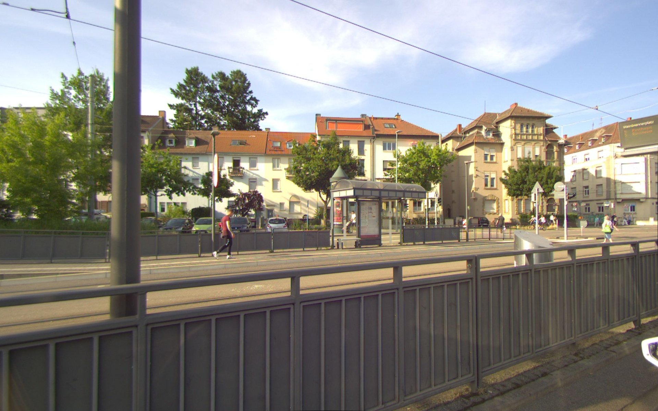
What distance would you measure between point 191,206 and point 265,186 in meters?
10.6

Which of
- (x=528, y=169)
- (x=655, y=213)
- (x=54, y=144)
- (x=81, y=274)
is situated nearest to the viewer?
(x=81, y=274)

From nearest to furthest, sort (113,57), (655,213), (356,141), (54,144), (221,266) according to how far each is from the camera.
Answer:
(113,57) < (221,266) < (54,144) < (356,141) < (655,213)

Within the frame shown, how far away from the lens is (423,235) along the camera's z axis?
18.5 meters

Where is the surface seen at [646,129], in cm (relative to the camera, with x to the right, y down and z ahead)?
(702, -169, 753)

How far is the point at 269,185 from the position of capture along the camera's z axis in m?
48.1

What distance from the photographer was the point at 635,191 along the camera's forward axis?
195ft

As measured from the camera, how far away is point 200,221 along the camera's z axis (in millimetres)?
26232

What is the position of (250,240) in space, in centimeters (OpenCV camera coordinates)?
(-326, 127, 1360)

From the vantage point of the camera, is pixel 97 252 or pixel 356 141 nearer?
pixel 97 252

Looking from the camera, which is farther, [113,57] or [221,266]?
[221,266]

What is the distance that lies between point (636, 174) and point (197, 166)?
241ft

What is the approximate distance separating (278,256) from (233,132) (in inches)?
1719

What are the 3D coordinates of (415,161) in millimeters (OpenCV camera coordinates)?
(10251, -5398, 41088)

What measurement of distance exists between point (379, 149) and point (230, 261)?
42.0 meters

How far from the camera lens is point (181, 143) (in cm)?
4758

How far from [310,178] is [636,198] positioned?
6077 cm

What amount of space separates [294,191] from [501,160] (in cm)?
3173

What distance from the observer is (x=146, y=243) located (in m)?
11.8

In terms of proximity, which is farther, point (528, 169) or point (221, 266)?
point (528, 169)

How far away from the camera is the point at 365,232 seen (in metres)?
16.5

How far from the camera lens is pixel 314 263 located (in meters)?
10.8

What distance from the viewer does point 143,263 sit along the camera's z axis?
9644 mm
